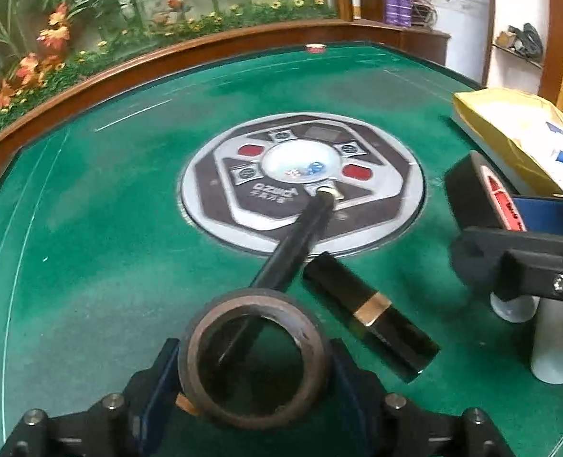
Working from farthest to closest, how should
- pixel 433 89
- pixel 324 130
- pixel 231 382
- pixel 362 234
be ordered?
1. pixel 433 89
2. pixel 324 130
3. pixel 362 234
4. pixel 231 382

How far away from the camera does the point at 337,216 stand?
0.18m

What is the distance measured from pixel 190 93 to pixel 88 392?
0.40m

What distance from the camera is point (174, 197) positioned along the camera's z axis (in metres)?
0.21

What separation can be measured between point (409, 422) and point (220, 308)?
7.6 centimetres

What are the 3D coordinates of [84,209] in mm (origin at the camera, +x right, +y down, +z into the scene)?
(-173, -22, 219)

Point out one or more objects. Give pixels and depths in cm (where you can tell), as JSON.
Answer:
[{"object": "thin black stick", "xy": [296, 244], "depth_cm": 15.5}, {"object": "worn brown tape roll", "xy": [255, 358], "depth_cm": 12.4}, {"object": "gold band", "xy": [370, 313]}, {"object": "round control panel", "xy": [377, 181], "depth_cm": 20.5}, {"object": "green felt table", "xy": [105, 277], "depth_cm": 16.3}]

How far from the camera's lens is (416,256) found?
158mm

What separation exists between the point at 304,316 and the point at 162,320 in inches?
3.13

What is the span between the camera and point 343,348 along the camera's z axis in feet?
0.34

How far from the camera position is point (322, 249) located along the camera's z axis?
16.5 cm

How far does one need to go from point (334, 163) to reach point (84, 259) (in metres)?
0.20

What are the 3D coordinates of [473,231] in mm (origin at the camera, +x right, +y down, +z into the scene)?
(60, -1, 78)

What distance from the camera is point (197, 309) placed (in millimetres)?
144

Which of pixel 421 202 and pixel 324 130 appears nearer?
pixel 421 202

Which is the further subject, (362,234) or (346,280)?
(362,234)

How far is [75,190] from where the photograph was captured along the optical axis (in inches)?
9.64

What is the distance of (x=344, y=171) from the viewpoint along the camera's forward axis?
0.707 feet
